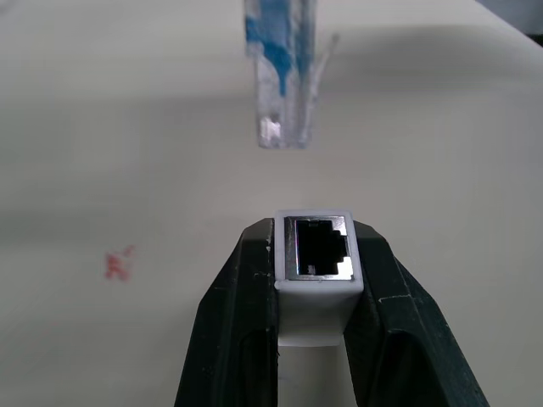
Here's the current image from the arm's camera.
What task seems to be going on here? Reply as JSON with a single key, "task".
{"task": "lining up a clear plug with a socket, likely to connect them"}
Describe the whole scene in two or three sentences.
Two black gripper fingers hold a small white block with a metal-lined socket facing the camera. Above it is a blurry, clear plastic piece with blue inside. Behind them is a pale, plain surface with a small reddish mark on the left.
Give me the range from the camera to the point at (x=298, y=230).
7.6 cm
Tell me the distance from the camera to the white coupler at (x=316, y=255).
7.3 cm
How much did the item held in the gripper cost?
The photo can't show its price.
